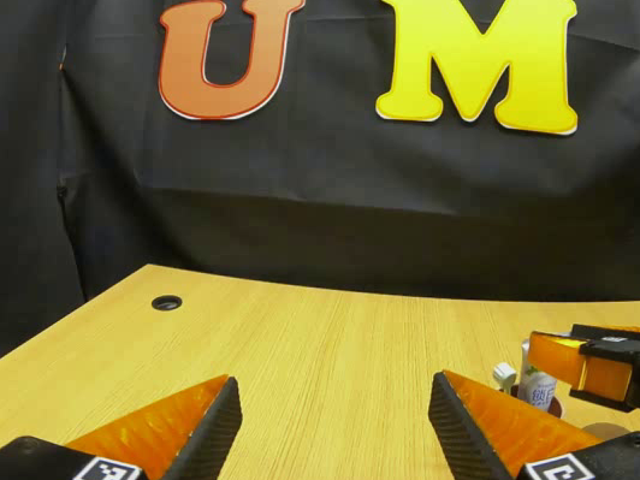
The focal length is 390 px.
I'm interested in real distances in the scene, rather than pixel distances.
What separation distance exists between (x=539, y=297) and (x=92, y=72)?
3.356 ft

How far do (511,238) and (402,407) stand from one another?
42.1 centimetres

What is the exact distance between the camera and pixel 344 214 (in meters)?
0.665

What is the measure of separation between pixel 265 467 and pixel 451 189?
1.786ft

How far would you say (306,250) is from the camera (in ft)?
2.297

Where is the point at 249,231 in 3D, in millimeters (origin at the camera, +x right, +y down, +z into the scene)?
(-131, -17, 705)

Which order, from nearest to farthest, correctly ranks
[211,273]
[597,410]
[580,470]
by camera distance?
[580,470]
[597,410]
[211,273]

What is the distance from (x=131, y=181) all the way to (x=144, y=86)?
0.697ft

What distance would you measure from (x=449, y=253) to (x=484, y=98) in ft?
1.037

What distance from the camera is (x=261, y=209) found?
68.6cm

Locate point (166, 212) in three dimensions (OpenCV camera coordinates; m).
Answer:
(-0.303, -0.059, 0.714)

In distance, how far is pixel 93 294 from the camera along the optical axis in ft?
2.494

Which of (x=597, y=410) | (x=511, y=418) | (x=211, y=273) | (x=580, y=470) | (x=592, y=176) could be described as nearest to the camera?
(x=580, y=470)

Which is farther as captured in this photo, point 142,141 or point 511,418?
point 142,141

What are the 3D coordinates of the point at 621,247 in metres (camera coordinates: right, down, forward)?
(0.565, 0.023, 0.564)

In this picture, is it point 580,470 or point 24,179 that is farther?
point 24,179

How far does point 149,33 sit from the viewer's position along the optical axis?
1.996ft

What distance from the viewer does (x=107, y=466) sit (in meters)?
0.070

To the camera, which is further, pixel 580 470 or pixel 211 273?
pixel 211 273

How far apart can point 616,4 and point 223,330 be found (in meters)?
0.941

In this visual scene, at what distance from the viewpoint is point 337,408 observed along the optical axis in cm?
36.9

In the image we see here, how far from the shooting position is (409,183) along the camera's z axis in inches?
24.87

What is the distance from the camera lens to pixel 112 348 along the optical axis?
0.438 meters
